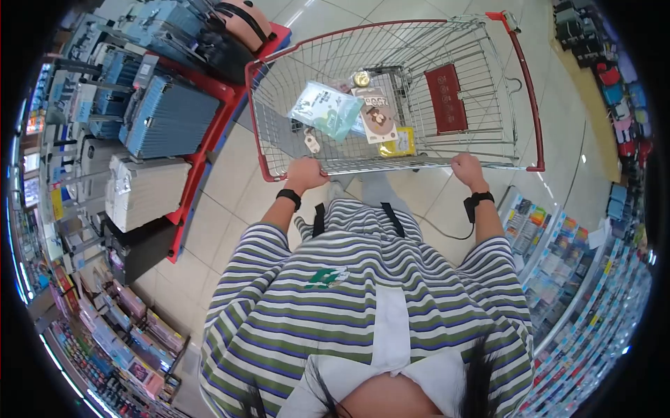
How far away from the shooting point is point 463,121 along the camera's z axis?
0.64 m

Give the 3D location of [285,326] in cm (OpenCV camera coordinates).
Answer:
(-5.4, 13.6, 20.2)

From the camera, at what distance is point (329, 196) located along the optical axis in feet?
4.54

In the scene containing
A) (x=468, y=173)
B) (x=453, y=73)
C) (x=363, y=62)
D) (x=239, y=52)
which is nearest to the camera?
(x=468, y=173)

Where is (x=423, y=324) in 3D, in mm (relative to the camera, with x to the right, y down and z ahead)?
(93, 128, 183)

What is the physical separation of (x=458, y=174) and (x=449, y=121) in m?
0.32

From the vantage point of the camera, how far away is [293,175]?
1.789 feet

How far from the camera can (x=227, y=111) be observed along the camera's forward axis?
1.11 metres

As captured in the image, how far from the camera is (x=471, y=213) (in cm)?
46.7

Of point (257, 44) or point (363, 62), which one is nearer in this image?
point (363, 62)

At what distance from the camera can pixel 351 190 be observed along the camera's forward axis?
1.45 metres

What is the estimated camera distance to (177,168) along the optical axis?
100.2cm

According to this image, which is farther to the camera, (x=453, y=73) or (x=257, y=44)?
(x=257, y=44)

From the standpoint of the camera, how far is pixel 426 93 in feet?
2.49

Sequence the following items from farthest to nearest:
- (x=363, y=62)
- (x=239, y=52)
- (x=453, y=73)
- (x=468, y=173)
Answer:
(x=239, y=52) > (x=363, y=62) > (x=453, y=73) > (x=468, y=173)

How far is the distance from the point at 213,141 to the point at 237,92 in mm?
348

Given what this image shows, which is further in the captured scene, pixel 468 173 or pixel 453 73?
pixel 453 73

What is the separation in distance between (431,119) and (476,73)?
11.74 inches

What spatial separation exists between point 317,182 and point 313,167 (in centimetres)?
4.2

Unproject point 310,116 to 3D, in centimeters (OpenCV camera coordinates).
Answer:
(-9.8, -34.9, 82.2)

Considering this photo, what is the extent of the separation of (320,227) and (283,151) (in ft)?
1.53

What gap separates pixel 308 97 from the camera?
803 millimetres

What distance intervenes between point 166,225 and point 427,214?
80.64 inches
